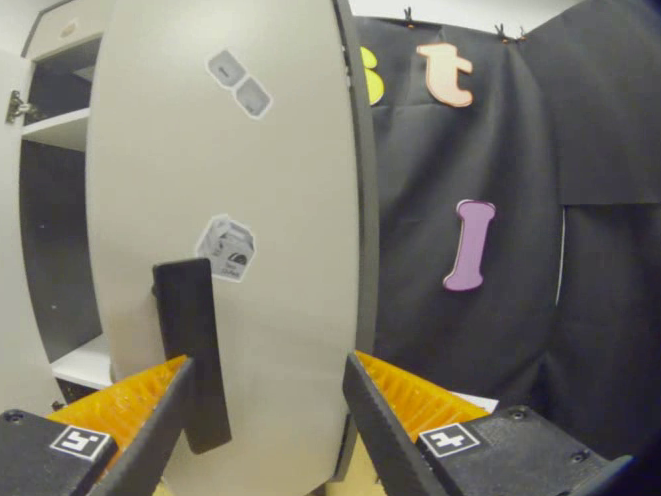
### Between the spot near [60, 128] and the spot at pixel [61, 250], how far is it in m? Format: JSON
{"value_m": 0.251}

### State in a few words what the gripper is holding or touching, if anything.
Not clearly holding anything

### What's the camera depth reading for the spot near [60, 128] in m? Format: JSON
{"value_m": 0.301}

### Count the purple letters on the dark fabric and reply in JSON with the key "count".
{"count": 1}

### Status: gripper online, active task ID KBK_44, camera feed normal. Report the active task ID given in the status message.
The active task ID is KBK_44.

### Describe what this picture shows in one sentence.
A gripper with orange ribbed fingers reaches toward a pale cabinet door with a black handle and stickers, beside black fabric decorated with colourful letters.

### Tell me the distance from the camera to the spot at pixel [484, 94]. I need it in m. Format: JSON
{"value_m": 0.853}

